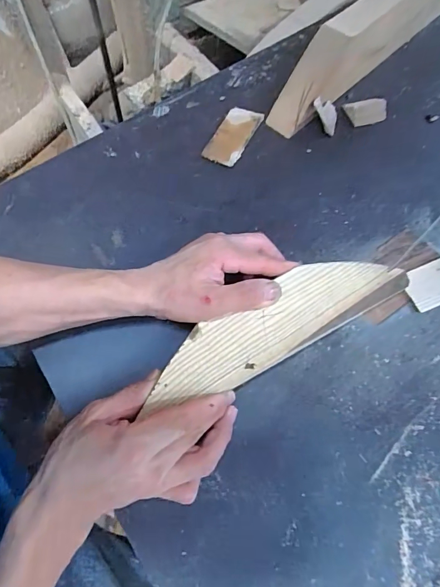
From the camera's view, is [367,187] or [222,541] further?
[367,187]

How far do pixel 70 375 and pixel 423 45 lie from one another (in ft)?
2.09

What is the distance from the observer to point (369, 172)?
0.46 m

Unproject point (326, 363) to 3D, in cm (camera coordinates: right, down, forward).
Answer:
(9.5, 6.2, 36.8)

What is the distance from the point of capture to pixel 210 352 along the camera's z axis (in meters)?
0.33

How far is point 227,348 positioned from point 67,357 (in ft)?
0.51

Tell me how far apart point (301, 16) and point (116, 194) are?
1.350 ft

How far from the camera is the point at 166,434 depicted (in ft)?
0.91

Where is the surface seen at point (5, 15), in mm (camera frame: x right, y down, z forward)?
(-707, -916, 1176)

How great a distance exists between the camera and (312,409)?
1.160ft

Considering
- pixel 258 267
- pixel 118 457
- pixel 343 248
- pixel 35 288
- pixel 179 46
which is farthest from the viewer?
pixel 179 46

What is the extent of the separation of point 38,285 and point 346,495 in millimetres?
299

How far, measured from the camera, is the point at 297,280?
0.35m

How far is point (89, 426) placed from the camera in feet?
0.93

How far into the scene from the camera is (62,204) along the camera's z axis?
0.43 m

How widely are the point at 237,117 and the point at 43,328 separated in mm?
339

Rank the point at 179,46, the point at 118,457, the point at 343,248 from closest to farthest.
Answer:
1. the point at 118,457
2. the point at 343,248
3. the point at 179,46

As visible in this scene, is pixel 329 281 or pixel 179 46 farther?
pixel 179 46

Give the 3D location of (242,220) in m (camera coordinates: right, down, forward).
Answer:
(0.023, -0.080, 0.423)

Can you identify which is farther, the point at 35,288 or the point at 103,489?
the point at 35,288

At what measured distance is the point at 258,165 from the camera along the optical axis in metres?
0.46

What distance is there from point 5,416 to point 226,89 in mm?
480

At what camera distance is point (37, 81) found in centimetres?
127.0
